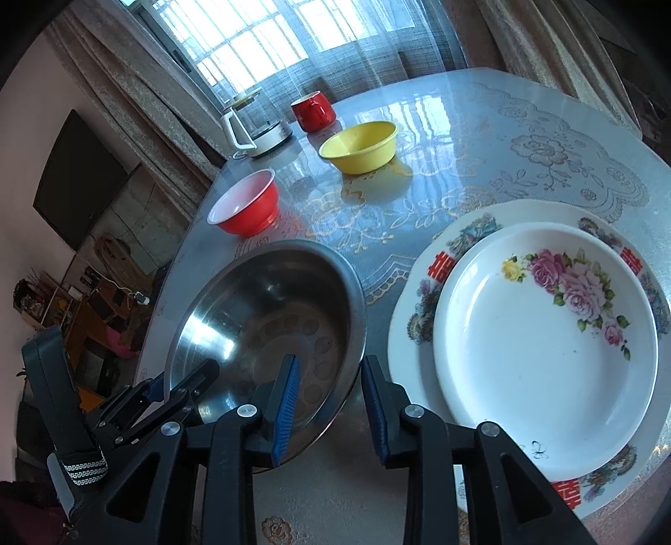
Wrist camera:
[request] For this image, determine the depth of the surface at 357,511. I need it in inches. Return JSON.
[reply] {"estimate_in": 4.6}
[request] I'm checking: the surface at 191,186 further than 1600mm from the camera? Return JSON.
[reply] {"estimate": false}
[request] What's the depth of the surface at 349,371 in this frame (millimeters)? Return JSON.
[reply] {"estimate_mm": 117}
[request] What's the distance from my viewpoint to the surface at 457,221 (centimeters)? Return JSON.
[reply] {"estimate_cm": 15.6}
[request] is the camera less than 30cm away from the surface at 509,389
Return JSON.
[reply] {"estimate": true}
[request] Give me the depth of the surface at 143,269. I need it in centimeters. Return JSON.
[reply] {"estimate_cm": 147.5}
